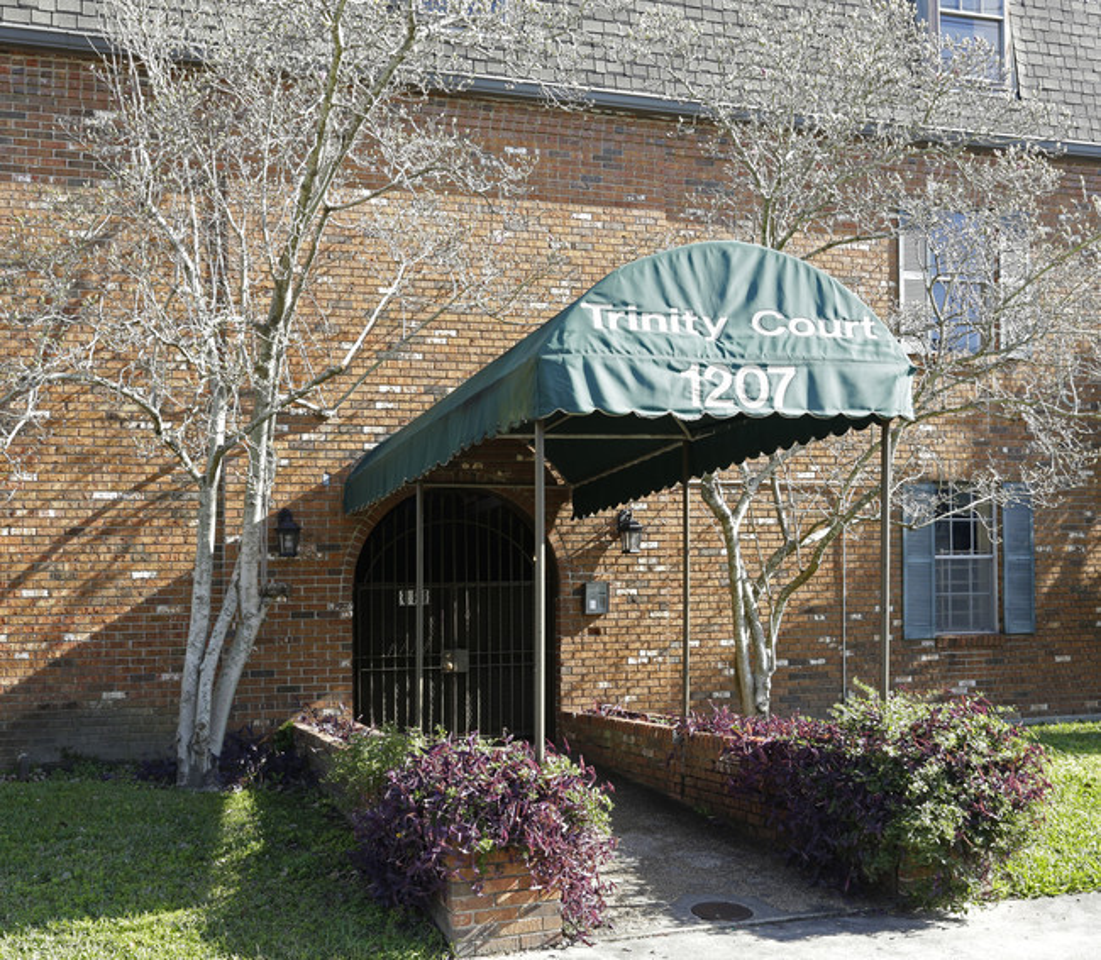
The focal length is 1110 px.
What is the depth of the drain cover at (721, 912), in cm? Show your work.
Endpoints: (691, 911), (753, 911)
Real span ≈ 35.0 cm
Span in the image = 753 - 691 = 62 px
Distance = focal length · real span / span in the image = 1110 · 35.0 / 62 = 626.6 cm
